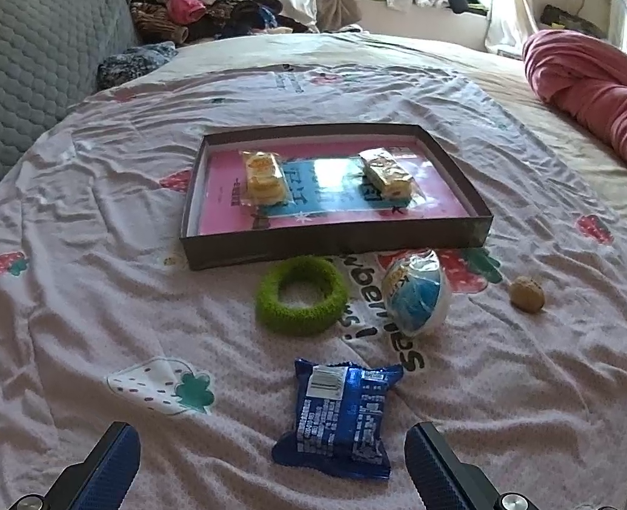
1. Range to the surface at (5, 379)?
About 22.3 centimetres.
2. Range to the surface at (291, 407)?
About 22.1 centimetres.
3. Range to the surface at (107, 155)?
About 51.7 centimetres.
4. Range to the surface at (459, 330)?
About 26.4 centimetres.
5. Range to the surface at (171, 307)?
About 28.9 centimetres.
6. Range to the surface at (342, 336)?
About 26.5 centimetres.
